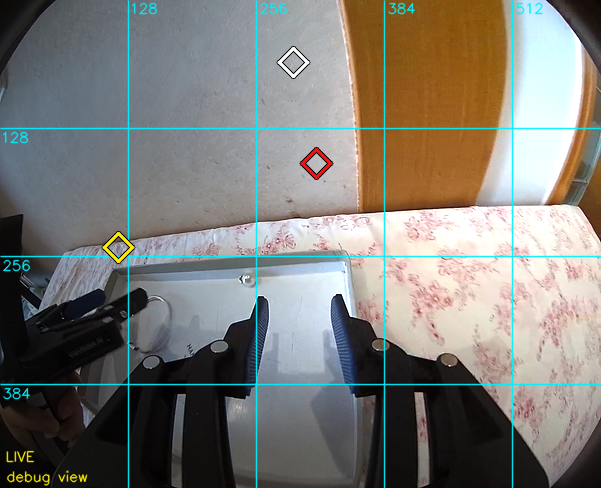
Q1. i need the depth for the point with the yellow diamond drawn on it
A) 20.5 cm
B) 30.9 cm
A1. B) 30.9 cm

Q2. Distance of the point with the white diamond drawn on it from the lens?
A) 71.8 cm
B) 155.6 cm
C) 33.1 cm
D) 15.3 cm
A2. D) 15.3 cm

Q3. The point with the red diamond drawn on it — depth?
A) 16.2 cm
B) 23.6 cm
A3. B) 23.6 cm

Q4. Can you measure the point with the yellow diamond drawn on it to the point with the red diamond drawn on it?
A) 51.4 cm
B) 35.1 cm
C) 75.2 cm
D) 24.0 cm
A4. B) 35.1 cm

